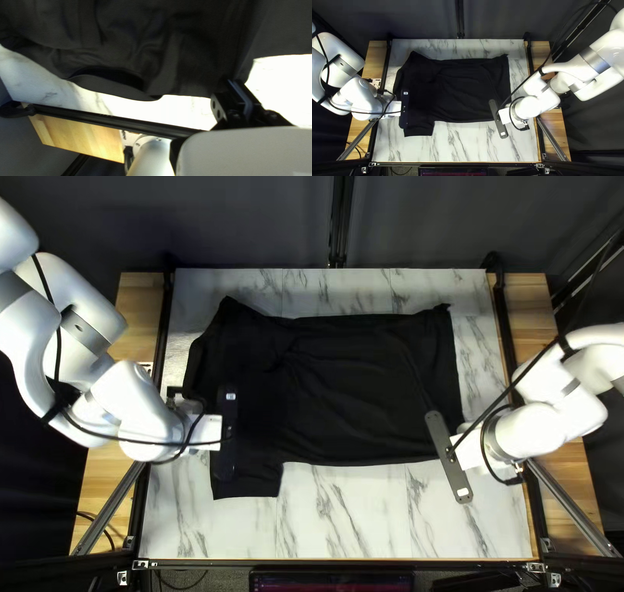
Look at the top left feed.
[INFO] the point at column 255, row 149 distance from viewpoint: 69 millimetres
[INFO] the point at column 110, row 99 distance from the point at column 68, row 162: 506 millimetres
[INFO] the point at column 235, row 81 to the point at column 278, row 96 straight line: 150 millimetres
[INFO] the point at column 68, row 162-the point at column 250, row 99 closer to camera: the point at column 250, row 99
